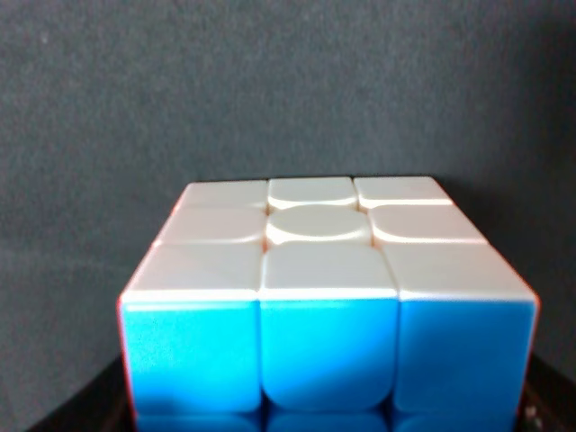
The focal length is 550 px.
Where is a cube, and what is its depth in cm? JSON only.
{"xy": [328, 296], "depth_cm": 7.6}
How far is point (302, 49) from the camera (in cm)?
12.4
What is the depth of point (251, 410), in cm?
8.2
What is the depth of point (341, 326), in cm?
7.7
